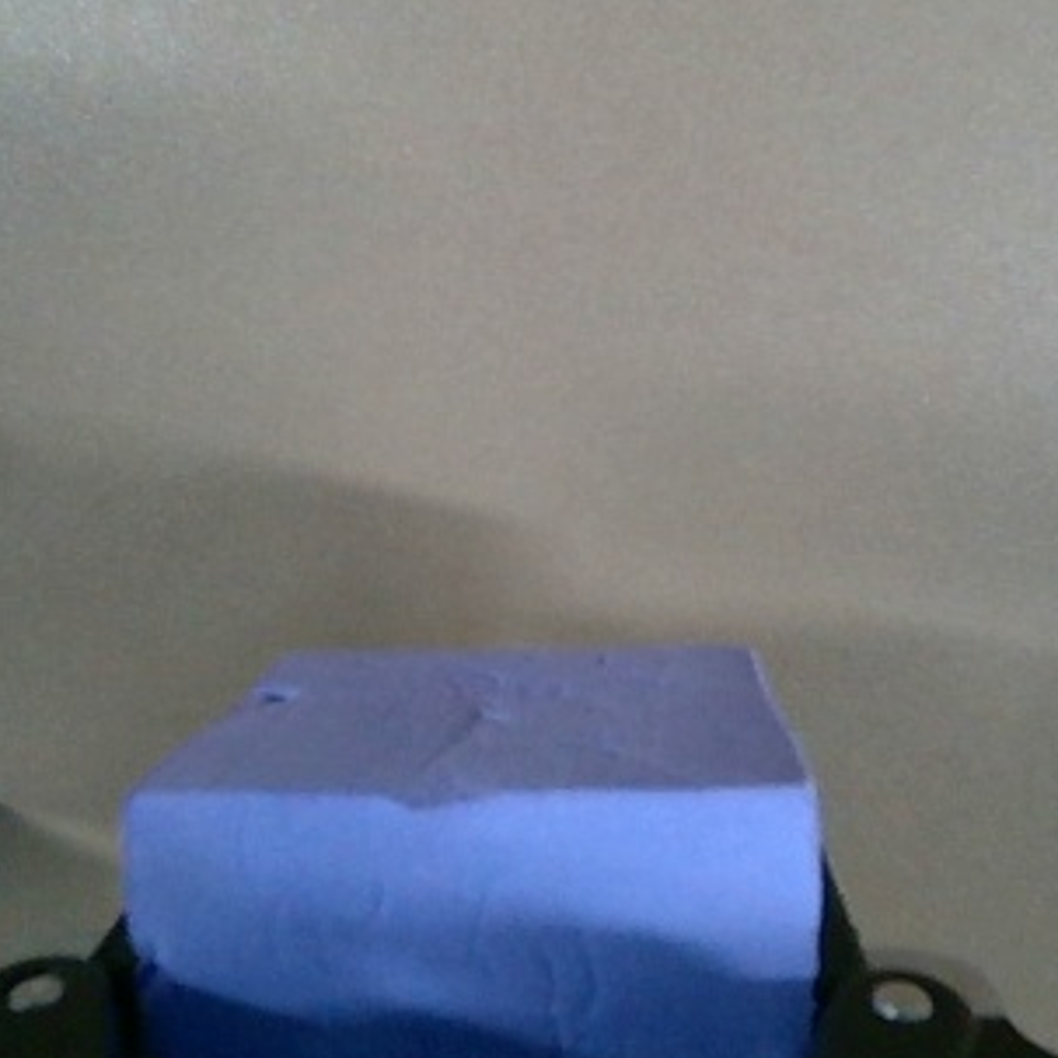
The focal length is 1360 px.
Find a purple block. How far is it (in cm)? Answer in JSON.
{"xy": [476, 909], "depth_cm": 11.2}
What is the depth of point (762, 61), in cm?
22.4
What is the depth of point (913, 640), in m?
0.238
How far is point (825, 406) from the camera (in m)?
0.232
